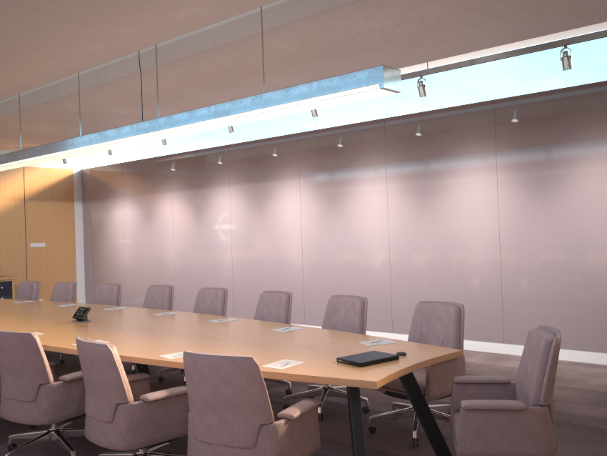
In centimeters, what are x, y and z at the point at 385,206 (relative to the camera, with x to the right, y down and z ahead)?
(111, -30, 863)

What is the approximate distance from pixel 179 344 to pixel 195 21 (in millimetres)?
2362

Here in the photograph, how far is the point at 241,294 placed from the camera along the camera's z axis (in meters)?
10.5

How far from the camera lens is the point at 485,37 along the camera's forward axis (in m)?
5.22

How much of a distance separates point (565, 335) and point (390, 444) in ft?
11.3

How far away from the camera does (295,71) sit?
6.07m

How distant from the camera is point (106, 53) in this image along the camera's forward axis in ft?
17.2

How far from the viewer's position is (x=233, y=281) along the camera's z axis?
1062 centimetres

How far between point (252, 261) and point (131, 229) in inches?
135

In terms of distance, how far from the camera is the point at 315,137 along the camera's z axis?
30.8 feet

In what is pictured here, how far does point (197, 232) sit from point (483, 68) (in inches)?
222

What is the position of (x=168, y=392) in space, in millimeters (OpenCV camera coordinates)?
(-812, 992, 3822)

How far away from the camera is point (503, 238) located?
7567mm

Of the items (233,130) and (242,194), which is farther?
(242,194)

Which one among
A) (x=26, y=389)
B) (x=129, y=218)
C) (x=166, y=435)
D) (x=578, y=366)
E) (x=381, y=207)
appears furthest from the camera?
(x=129, y=218)

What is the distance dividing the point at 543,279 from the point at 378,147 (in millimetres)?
2780

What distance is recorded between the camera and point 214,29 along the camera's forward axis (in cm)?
519

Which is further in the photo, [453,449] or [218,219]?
[218,219]

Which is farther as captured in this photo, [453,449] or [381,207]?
[381,207]

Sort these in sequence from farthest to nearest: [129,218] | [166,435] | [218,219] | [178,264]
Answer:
[129,218]
[178,264]
[218,219]
[166,435]

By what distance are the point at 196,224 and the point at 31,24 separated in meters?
6.89

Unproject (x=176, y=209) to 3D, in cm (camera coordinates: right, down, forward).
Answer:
(-232, -33, 1155)

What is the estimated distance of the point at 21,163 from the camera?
22.3ft
